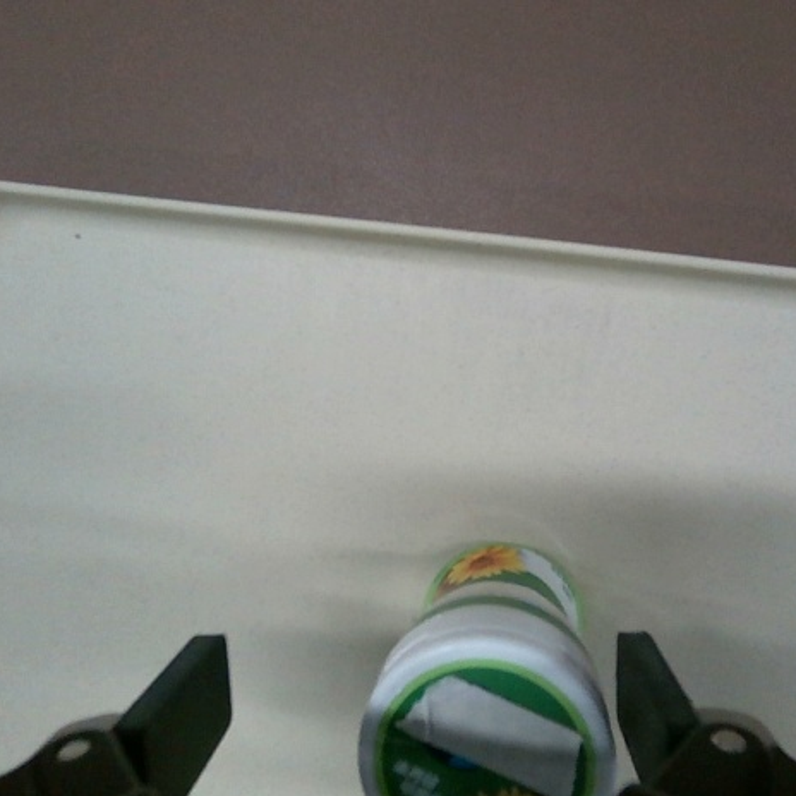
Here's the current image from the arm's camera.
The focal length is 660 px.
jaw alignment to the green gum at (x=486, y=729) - right by 1.4 cm and down by 0.8 cm
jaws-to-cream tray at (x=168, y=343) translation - left by 9.4 cm, up by 6.7 cm and forward by 8.3 cm
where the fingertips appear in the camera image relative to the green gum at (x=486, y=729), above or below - above
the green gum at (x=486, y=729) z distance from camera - 13.3 cm
